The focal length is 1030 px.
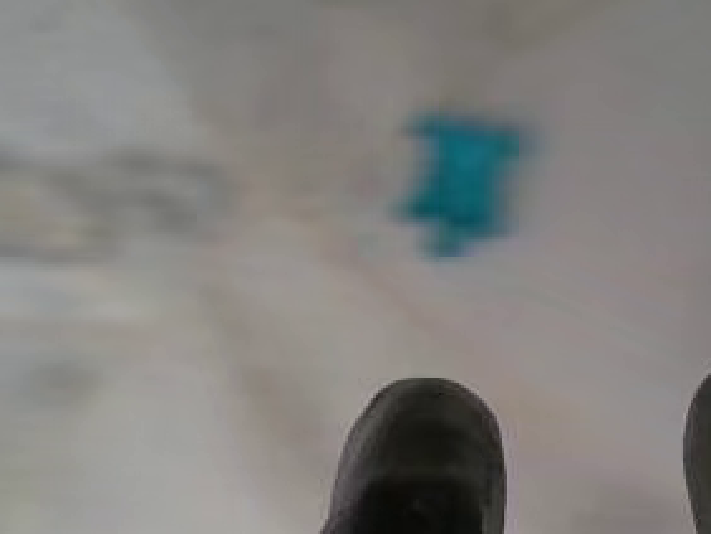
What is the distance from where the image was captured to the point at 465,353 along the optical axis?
0.62 meters

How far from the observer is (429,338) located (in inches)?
24.81

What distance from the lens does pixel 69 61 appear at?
788 mm

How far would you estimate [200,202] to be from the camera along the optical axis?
70.6 centimetres

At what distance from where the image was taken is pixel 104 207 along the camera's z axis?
737 mm

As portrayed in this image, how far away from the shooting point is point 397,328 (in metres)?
0.64

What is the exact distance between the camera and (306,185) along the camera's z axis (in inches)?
26.82

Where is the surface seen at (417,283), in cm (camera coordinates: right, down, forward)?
(3.9, 1.1, 64.0)

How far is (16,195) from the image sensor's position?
30.36 inches

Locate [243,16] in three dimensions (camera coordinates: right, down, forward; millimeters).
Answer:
(-74, -170, 747)

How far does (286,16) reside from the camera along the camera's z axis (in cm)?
73.4

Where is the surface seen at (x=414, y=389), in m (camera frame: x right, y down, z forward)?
(0.005, 0.011, 0.095)
